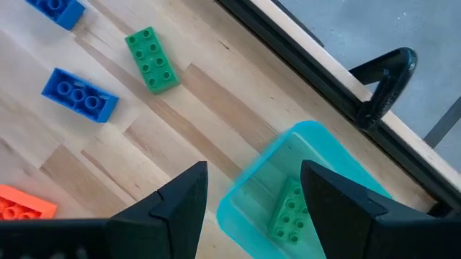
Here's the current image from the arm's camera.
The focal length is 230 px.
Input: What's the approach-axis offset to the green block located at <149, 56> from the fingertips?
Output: About 16.0cm, forward only.
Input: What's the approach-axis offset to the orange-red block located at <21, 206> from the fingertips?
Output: About 10.7cm, forward only.
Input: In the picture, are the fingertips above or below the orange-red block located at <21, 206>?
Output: In the picture, the fingertips are above the orange-red block located at <21, 206>.
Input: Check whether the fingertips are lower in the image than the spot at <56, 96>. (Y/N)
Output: Y.
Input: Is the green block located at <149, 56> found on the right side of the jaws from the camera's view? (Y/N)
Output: N
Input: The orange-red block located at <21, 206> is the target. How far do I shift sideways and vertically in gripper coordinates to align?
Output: Go 23.9cm left and 10.8cm down.
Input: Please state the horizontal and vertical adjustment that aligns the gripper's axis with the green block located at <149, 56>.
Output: It's 10.0cm left and 4.2cm up.
